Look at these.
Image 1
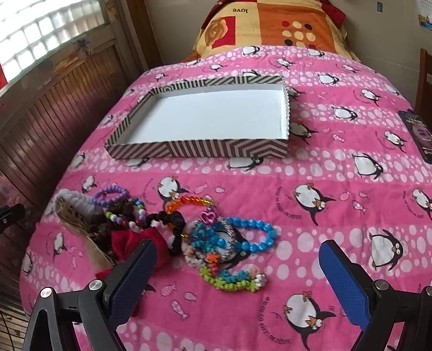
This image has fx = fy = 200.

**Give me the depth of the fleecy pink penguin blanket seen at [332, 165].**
~26 cm.

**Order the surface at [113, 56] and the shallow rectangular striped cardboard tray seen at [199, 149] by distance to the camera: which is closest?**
The shallow rectangular striped cardboard tray seen at [199, 149].

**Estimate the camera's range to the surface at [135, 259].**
~9 cm.

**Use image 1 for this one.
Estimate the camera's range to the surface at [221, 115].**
~38 cm.

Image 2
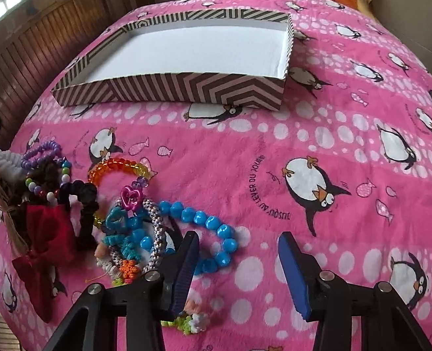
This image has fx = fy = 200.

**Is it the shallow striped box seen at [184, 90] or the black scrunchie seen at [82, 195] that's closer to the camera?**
The black scrunchie.

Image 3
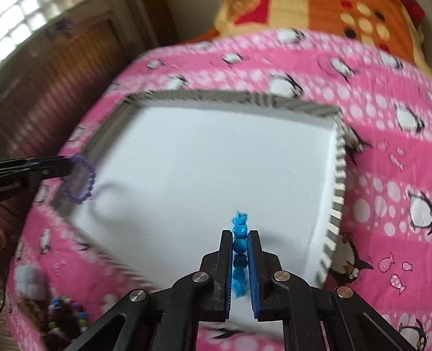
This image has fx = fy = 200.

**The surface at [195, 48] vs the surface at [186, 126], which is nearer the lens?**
The surface at [186, 126].

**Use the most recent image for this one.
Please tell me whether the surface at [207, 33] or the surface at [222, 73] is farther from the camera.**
The surface at [207, 33].

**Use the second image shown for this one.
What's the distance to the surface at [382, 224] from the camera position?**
~11 cm.

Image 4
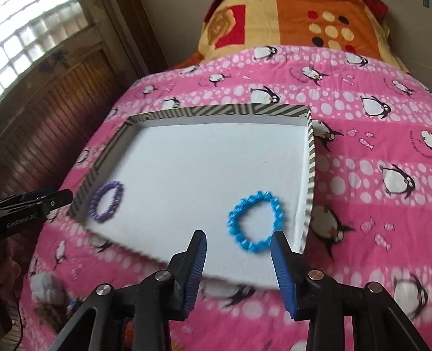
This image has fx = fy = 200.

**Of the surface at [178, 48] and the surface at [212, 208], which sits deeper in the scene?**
The surface at [178, 48].

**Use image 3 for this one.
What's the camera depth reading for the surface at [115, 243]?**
~20 cm.

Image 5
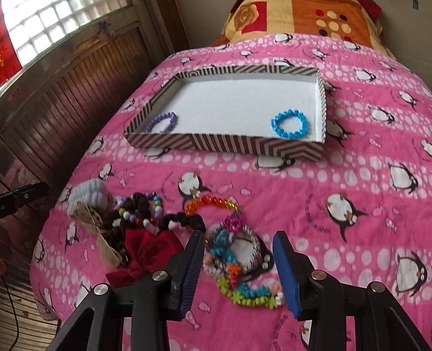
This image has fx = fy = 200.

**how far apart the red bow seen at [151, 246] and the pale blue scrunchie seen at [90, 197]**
~14 cm.

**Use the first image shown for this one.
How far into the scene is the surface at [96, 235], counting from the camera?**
~23 cm.

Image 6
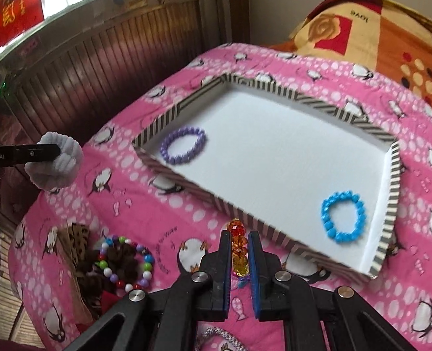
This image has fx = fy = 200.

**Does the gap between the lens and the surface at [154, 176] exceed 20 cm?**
Yep.

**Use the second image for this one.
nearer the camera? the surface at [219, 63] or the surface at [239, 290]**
The surface at [239, 290].

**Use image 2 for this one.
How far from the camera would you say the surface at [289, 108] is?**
~17 cm.

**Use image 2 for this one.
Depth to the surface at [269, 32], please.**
~26 cm.

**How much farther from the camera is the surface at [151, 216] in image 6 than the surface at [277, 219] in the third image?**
6 cm.

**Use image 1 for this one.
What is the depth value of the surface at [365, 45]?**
~56 cm.

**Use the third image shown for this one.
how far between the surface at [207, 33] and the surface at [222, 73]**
~30 cm.

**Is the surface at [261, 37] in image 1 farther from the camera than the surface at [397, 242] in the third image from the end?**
Yep.

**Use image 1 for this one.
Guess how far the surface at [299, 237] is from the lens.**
~20 cm.

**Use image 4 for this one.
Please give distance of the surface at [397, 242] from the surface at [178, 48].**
~89 cm.

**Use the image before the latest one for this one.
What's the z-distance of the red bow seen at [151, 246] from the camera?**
~20 cm.

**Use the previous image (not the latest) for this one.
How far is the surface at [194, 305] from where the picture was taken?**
~17 cm.

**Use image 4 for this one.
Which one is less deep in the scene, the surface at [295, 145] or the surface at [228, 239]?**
The surface at [228, 239].

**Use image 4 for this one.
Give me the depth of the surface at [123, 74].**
~63 cm.

